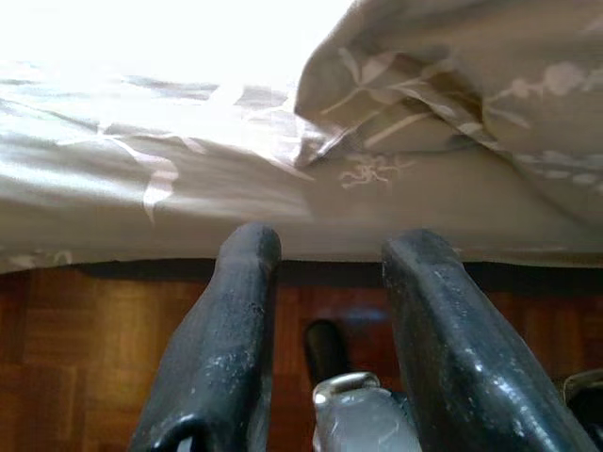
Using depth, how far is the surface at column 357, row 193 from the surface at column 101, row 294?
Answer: around 625 millimetres
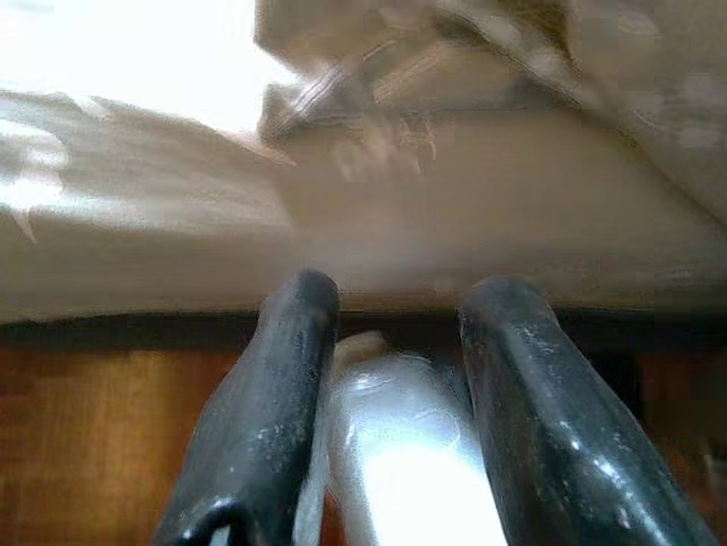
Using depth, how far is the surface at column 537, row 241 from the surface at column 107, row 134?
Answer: around 206 millimetres
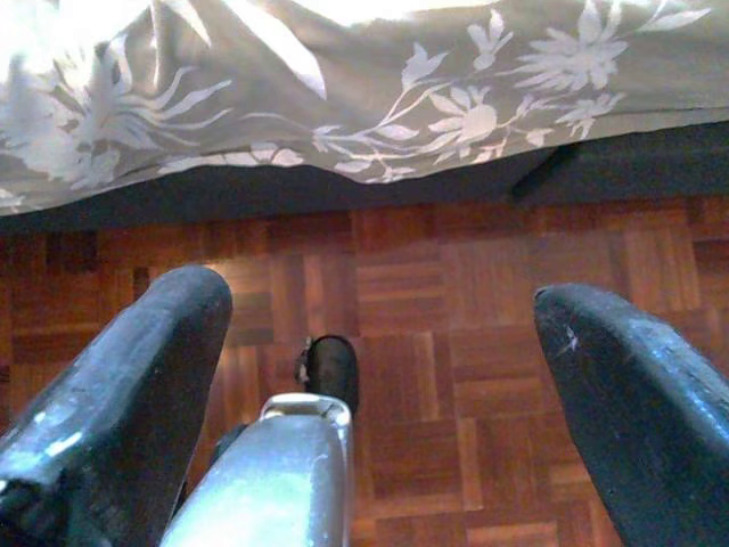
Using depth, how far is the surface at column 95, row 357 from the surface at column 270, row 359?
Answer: around 647 millimetres
